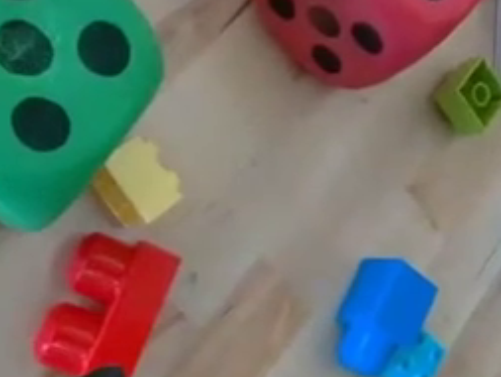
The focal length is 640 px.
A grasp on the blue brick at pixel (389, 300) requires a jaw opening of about 0.044 m.
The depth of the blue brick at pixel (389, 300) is 0.326 m.
